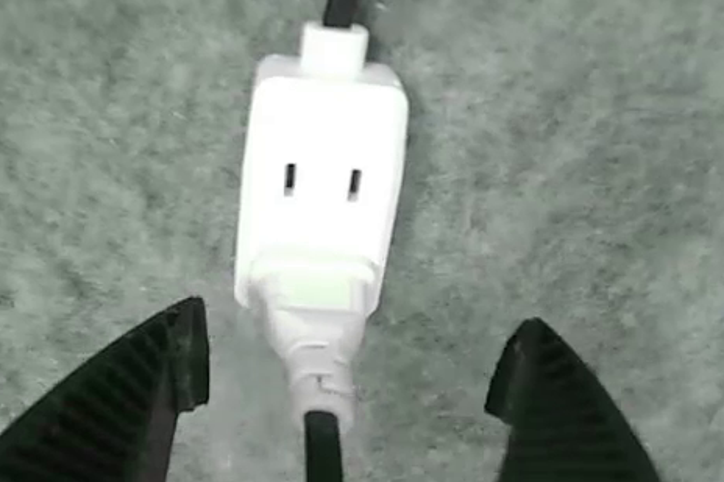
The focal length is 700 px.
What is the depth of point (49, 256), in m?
0.17
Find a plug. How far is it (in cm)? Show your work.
Location: (323, 164)
Endpoints: (240, 213), (392, 233)
Apparent span = √((392 − 240)² + (233 − 213)²) = 153 px
Real span ≈ 3.0 cm
Distance from the camera = focal length × real span ÷ apparent span = 700 × 3.0 ÷ 153 = 13.7 cm
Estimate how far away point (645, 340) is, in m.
0.17
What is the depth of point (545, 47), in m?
0.14
